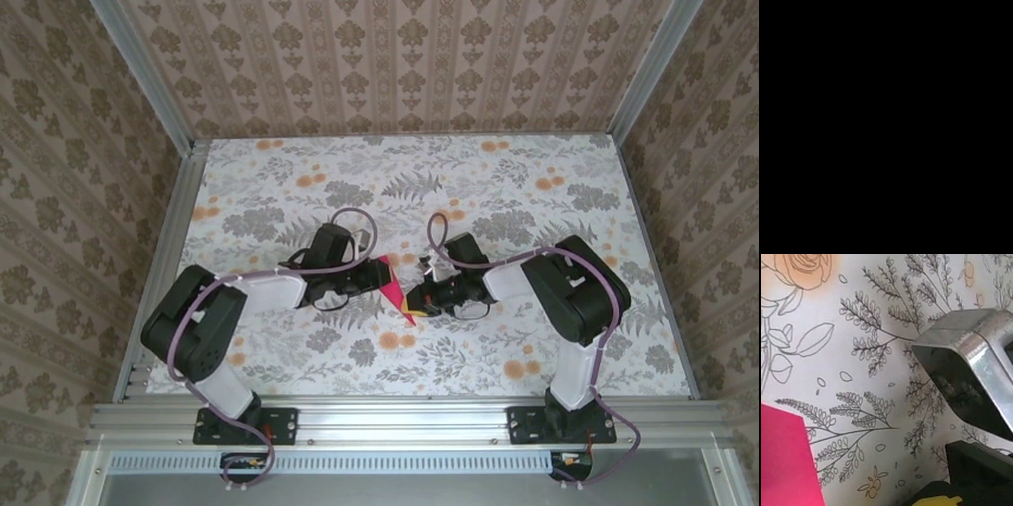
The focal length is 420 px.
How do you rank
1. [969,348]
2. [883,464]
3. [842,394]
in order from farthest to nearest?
[883,464] → [842,394] → [969,348]

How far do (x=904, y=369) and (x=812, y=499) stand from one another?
75 millimetres

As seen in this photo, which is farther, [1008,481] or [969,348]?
[1008,481]

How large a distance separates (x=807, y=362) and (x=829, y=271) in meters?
0.035

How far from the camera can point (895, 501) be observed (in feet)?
0.622

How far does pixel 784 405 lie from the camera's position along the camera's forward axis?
0.454ft

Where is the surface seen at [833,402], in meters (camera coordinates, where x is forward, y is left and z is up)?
(0.157, 0.020, -0.008)

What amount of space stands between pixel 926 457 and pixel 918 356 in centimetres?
6.1

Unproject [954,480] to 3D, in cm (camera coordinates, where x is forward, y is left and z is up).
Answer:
(20.6, -3.1, -4.7)

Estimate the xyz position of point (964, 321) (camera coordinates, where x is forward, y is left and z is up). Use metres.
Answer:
(0.153, -0.026, 0.020)

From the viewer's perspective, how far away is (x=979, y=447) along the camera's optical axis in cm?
20.0

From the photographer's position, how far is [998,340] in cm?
14.0

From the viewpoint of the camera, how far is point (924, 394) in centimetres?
20.7

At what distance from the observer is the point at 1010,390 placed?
0.144 metres

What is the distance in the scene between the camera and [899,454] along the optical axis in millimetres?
191

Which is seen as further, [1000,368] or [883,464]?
[883,464]

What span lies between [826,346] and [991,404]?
0.198 feet

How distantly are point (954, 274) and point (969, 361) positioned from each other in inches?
4.04

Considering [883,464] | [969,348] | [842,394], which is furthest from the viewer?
[883,464]

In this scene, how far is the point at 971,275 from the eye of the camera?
24.3 cm

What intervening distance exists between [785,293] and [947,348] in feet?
0.186

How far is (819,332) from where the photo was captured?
151 millimetres
